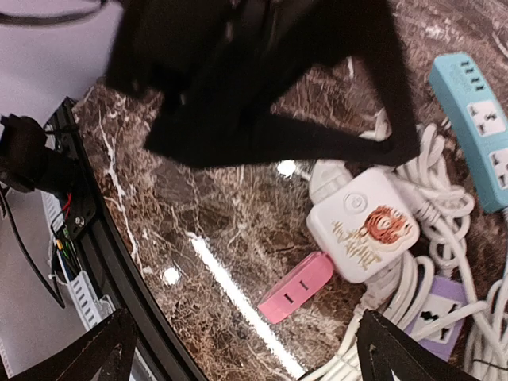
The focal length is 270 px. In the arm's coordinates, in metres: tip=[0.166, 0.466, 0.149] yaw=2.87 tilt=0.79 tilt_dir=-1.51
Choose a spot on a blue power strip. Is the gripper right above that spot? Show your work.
Blue power strip: pixel (464, 94)
Where the gripper would land: (283, 305)
Gap right in the image ≈ 0.177 m
Gap up in the image ≈ 0.161 m
Image right, in the arm's axes = (cos(yaw), sin(yaw)) = (cos(2.87), sin(2.87)) = (-0.963, 0.268)
Image up, in the arm's axes = (-sin(yaw), cos(yaw)) = (-0.268, -0.963)
Move = gap right * image right + gap up * image up = 0.177 * (-0.963, 0.268) + 0.161 * (-0.268, -0.963) = (-0.214, -0.108) m
Goal = tip + move = (0.166, 0.466) + (-0.214, -0.108) = (-0.048, 0.358) m
Distance to move = sqrt((-0.214)^2 + (-0.108)^2) = 0.240 m
Lined up (within 0.02 m)? 0.240 >= 0.02, so no
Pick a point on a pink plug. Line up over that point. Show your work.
Pink plug: pixel (313, 273)
Where the gripper would land: (283, 305)
Gap right in the image ≈ 0.019 m
Gap up in the image ≈ 0.020 m
Image right, in the arm's axes = (cos(yaw), sin(yaw)) = (cos(2.87), sin(2.87)) = (-0.963, 0.268)
Image up, in the arm's axes = (-sin(yaw), cos(yaw)) = (-0.268, -0.963)
Move = gap right * image right + gap up * image up = 0.019 * (-0.963, 0.268) + 0.020 * (-0.268, -0.963) = (-0.024, -0.014) m
Goal = tip + move = (0.166, 0.466) + (-0.024, -0.014) = (0.142, 0.452) m
Distance to move = sqrt((-0.024)^2 + (-0.014)^2) = 0.028 m
Already lined up (within 0.02 m)? 0.028 >= 0.02, so no
